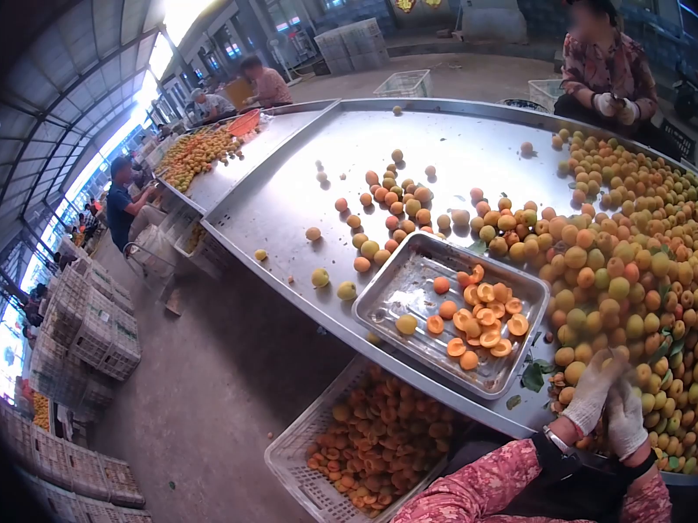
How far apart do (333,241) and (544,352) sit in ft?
2.00

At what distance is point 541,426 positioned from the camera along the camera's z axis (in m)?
0.32

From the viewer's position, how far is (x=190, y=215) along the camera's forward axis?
172.7 centimetres

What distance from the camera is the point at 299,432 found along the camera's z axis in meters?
0.62

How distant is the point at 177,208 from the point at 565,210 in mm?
2476

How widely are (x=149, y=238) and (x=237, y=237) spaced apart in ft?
4.33

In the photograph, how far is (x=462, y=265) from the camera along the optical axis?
0.56 metres

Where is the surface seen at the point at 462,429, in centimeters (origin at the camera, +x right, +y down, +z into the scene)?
(26.0, 40.3, 50.2)

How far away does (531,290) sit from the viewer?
451 mm

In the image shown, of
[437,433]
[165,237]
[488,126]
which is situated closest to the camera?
[437,433]

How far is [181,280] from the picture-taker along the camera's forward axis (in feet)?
5.56

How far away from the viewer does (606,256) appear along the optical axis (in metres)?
0.32

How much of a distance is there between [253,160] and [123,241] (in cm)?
155.6

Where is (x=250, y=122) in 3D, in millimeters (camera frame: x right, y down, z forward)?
(-820, -1118, 1871)

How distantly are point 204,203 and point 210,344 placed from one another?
0.77 m

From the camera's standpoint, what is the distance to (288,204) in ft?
3.21

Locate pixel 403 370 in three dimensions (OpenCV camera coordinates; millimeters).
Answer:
(95, 195, 444)

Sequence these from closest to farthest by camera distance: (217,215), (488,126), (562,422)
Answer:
(562,422) → (488,126) → (217,215)

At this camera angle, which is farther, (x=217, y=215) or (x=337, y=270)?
(x=217, y=215)

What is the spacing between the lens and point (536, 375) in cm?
37.2

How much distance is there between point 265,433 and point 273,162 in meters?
1.22

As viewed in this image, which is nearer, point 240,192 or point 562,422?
point 562,422
